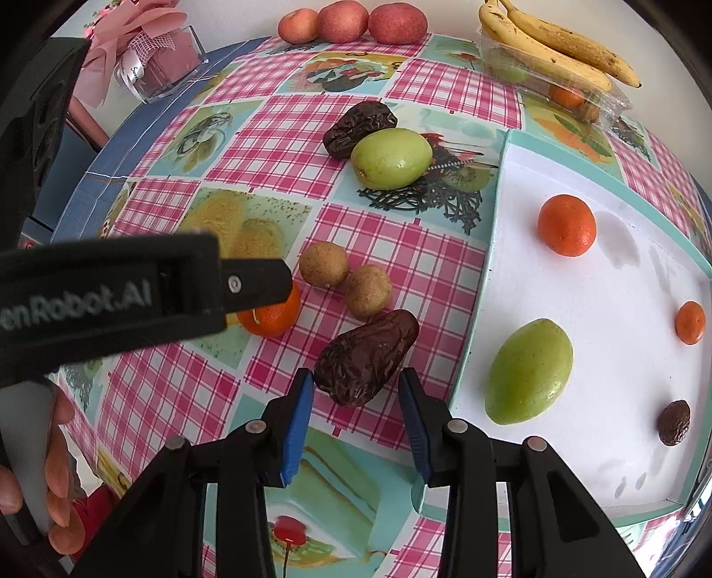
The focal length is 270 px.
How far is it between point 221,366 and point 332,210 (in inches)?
4.74

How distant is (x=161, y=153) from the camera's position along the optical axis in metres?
0.227

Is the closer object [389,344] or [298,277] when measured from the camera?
[389,344]

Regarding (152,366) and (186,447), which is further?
(152,366)

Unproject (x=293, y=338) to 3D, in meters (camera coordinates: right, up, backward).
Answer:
(-0.034, -0.018, -0.149)

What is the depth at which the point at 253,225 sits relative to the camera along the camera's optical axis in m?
0.173

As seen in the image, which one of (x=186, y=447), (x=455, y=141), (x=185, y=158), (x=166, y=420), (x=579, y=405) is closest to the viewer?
(x=186, y=447)

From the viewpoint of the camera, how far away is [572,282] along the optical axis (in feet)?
0.427

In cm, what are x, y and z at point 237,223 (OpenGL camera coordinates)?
(-8.3, 5.8, -17.5)

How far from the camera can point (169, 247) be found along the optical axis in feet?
0.141

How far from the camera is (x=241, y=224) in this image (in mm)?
175

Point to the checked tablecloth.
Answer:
[276, 147]

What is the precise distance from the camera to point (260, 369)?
0.479 ft

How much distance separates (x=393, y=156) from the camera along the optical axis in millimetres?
136

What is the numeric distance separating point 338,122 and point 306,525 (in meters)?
0.257

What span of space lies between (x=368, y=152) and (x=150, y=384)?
0.696ft

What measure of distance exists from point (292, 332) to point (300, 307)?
0.049ft

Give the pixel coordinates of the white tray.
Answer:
[623, 347]

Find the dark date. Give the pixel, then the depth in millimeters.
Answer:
(366,357), 115 millimeters

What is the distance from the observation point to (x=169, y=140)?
0.763 feet
